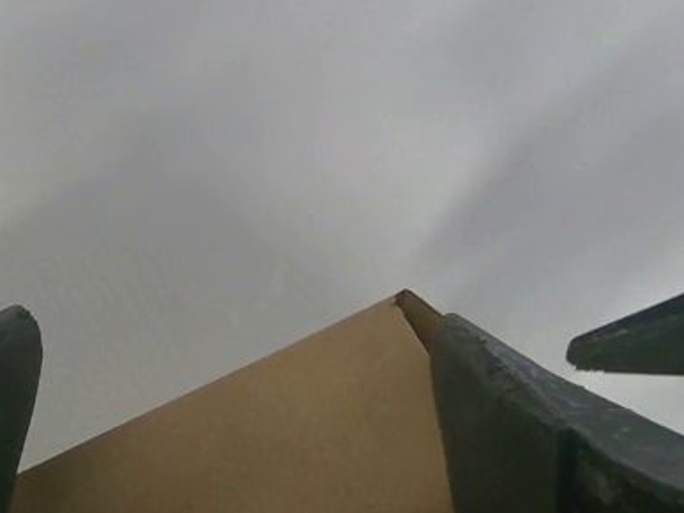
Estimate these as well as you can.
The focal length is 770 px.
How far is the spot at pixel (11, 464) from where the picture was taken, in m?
approx. 0.128 meters

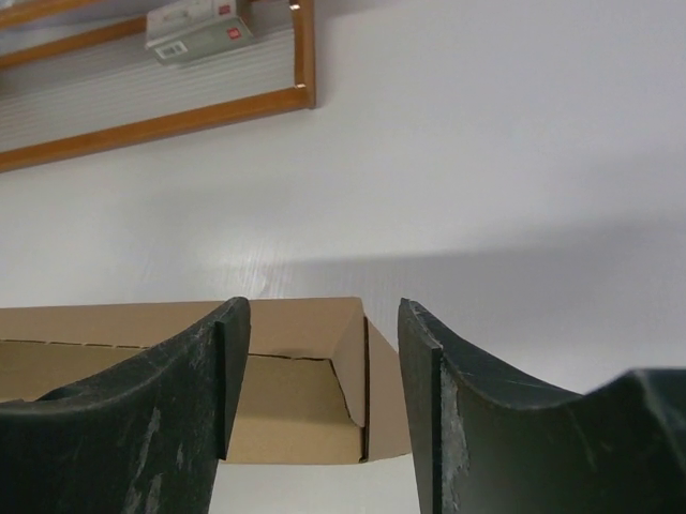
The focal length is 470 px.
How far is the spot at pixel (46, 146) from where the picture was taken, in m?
approx. 0.542 meters

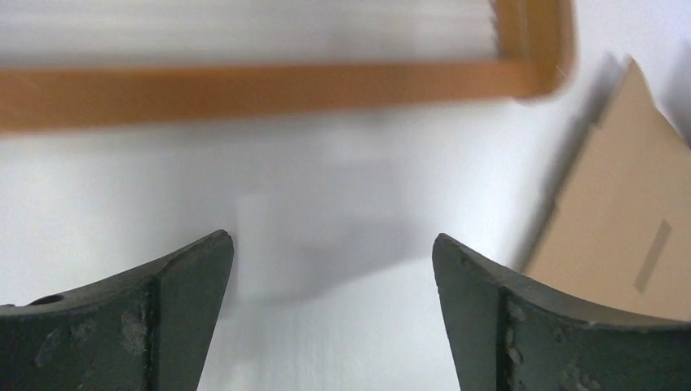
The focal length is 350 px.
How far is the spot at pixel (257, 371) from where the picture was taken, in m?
approx. 0.156 meters

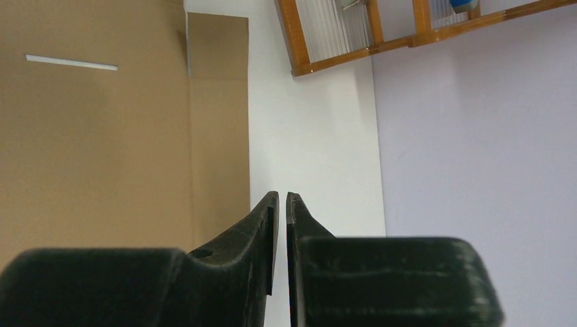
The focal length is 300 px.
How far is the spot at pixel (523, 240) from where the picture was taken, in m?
approx. 0.380 meters

